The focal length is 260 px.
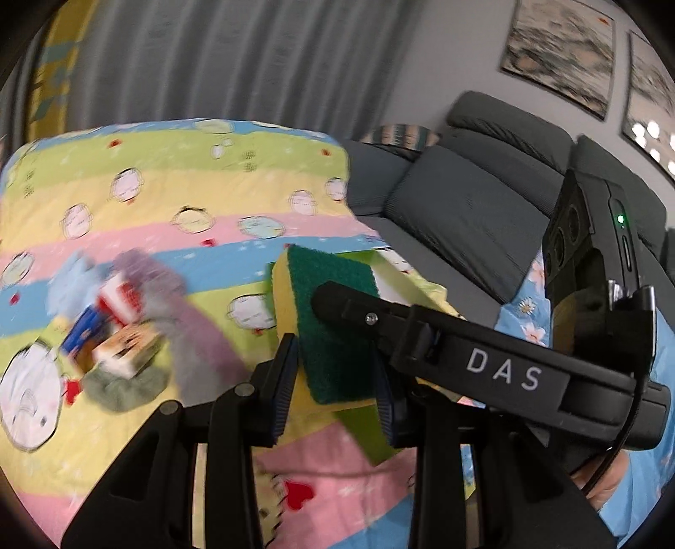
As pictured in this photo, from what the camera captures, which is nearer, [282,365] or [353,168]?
[282,365]

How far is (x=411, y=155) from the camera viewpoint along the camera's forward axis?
1012 millimetres

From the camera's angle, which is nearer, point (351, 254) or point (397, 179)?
point (351, 254)

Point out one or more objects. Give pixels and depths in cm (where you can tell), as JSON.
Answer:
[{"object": "purple cloth", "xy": [177, 296], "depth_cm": 25.3}, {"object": "grey-green cloth", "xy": [122, 389]}, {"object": "grey sofa", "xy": [464, 203], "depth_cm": 74.8}, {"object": "striped cartoon bedsheet", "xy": [169, 203], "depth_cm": 45.8}]

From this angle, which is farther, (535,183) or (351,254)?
(535,183)

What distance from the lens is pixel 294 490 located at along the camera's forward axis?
0.563 feet

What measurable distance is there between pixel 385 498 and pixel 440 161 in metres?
0.963

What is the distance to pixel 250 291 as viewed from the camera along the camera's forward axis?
0.379 metres

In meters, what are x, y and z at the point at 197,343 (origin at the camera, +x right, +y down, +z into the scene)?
(-0.156, 0.074, 0.250)

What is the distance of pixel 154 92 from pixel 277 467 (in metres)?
1.034

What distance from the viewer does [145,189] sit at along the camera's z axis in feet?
1.346

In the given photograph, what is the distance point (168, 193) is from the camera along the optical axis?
451 mm

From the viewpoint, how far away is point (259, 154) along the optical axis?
0.571 metres

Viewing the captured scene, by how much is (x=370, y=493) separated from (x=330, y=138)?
86.4 cm

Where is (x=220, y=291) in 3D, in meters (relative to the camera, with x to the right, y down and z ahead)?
(-0.177, 0.021, 0.360)

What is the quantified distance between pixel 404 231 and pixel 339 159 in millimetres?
335

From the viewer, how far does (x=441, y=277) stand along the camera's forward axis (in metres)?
0.667

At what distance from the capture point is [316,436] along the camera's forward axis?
232 millimetres
